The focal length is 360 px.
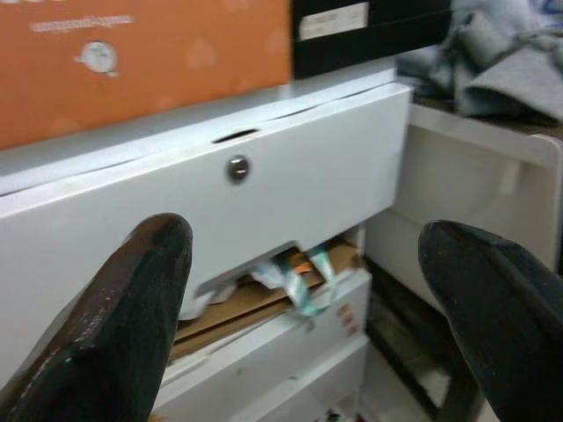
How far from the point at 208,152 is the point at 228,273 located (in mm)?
126

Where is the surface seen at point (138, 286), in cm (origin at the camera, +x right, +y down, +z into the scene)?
(-2.6, 1.4, 6.5)

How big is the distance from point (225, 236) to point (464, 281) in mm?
244

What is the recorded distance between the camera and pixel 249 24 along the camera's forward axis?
0.245m

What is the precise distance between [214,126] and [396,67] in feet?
0.726

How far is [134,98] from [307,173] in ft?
0.525

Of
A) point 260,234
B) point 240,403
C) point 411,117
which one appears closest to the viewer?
point 260,234

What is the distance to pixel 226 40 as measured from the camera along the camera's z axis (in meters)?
0.242

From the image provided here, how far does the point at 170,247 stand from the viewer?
81 millimetres

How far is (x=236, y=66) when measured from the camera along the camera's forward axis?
0.256m

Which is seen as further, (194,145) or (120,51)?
(194,145)

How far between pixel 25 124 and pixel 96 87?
43mm

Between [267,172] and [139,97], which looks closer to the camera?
[139,97]

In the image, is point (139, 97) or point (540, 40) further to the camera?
point (540, 40)

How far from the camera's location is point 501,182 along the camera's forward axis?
1.175 feet

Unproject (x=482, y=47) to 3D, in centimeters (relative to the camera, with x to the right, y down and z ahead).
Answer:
(21.5, -17.8, 38.5)

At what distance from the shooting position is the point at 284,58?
0.275m

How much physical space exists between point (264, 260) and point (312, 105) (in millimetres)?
155

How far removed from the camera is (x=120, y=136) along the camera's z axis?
0.241 meters

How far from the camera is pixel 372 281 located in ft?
1.925

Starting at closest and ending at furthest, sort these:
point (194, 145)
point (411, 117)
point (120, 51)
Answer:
1. point (120, 51)
2. point (194, 145)
3. point (411, 117)

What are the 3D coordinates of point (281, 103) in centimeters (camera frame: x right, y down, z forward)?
(-0.1, -9.1, 30.0)

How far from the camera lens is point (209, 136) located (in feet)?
0.903
